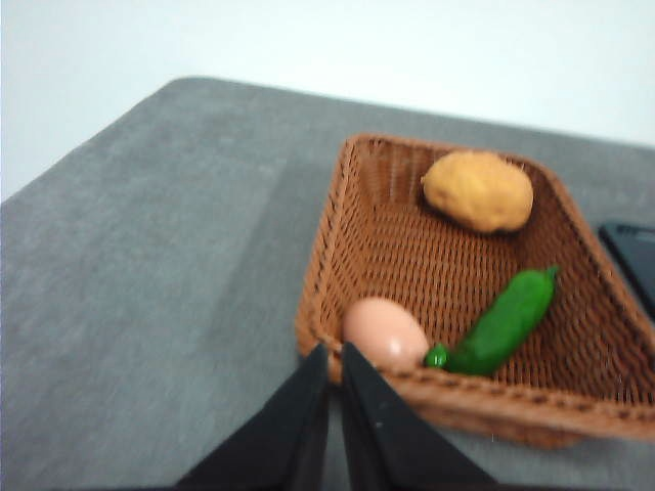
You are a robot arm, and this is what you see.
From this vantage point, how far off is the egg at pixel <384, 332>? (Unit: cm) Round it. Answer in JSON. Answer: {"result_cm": 25}
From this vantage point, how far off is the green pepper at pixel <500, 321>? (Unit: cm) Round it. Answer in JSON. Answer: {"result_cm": 29}
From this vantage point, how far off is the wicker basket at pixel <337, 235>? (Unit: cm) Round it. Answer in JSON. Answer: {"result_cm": 31}
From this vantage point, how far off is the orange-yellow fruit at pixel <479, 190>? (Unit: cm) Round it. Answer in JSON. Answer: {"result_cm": 38}
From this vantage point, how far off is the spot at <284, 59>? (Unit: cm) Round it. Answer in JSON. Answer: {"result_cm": 70}
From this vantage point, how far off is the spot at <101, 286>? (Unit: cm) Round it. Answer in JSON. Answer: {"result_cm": 32}
